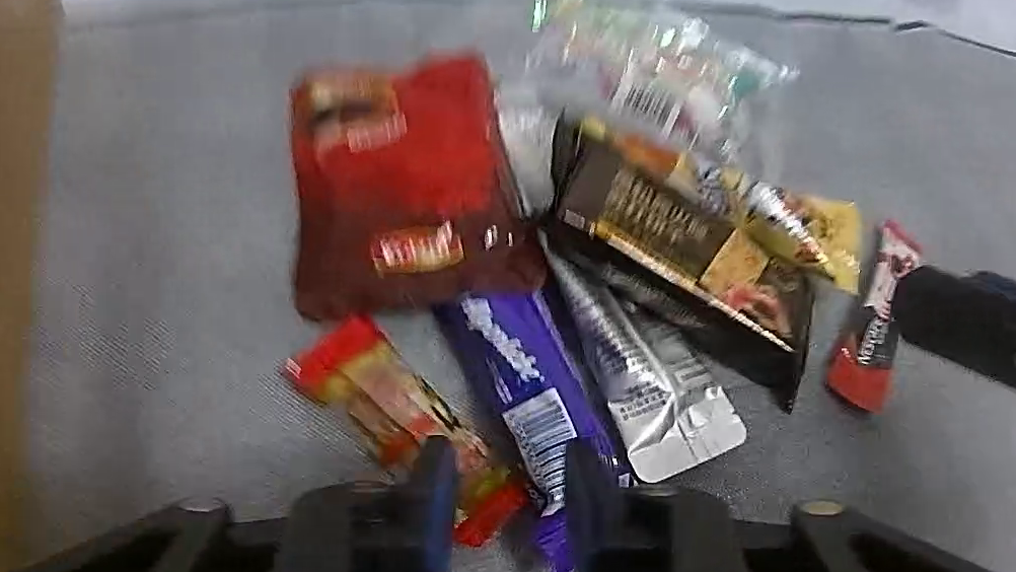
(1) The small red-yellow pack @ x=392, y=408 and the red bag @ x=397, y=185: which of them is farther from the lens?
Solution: The red bag
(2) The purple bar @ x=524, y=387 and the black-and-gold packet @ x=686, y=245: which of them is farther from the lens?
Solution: The black-and-gold packet
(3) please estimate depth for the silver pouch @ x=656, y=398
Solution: Approximately 9.0 inches
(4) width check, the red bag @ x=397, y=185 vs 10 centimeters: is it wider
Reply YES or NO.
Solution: NO
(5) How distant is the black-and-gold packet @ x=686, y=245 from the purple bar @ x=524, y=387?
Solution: Approximately 2.9 inches
